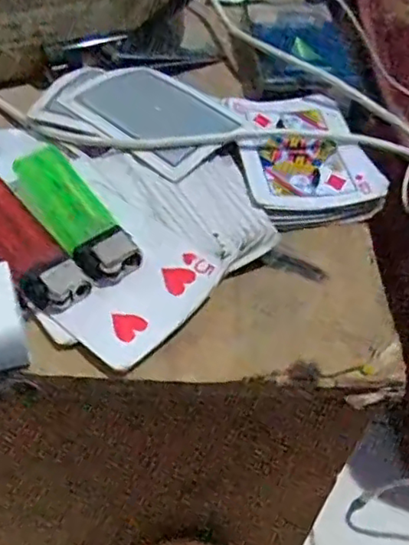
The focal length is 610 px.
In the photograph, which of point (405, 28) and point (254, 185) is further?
point (405, 28)

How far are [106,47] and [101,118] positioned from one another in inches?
2.44

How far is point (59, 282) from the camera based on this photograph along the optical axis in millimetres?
241

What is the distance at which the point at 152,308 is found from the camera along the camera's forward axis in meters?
0.245

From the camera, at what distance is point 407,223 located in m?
0.497

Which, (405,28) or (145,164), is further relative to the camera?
(405,28)

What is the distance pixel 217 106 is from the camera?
1.079ft

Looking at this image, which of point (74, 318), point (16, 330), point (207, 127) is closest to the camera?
point (16, 330)

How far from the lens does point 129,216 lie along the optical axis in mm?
270

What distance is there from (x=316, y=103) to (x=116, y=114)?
4.35 inches

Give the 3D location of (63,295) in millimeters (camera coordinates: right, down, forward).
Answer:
(-54, 9, 239)

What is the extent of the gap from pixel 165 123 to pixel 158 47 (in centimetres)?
7.0

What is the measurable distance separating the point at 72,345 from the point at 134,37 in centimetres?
19.9

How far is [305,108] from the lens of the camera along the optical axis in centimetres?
34.0

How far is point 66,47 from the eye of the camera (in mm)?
351

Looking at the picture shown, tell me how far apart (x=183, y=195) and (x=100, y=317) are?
0.074 m

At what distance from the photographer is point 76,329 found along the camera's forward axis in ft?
0.785

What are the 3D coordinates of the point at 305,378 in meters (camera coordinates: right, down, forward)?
(0.039, 0.041, 0.233)

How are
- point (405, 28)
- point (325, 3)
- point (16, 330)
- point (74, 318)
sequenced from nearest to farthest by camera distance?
1. point (16, 330)
2. point (74, 318)
3. point (325, 3)
4. point (405, 28)

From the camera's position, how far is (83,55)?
355mm

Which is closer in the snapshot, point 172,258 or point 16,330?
point 16,330

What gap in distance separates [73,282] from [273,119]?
154 millimetres

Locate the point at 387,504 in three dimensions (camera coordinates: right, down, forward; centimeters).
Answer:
(16.7, 21.2, 53.8)
